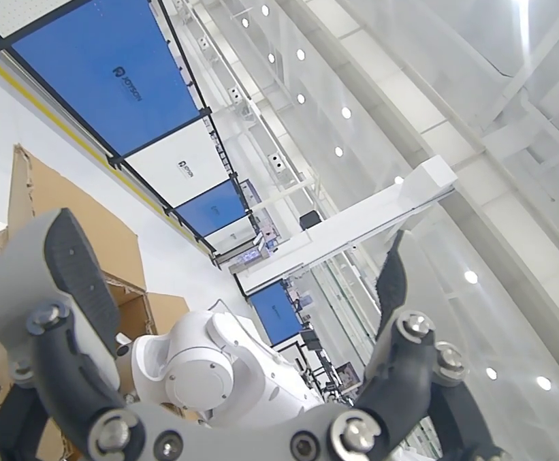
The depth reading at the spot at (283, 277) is six hundred sixty-three centimetres.
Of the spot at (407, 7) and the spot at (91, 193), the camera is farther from the spot at (407, 7).
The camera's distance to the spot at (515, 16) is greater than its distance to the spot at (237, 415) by three hundred eighty-seven centimetres.
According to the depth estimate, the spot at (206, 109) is three hundred nine centimetres from the camera.
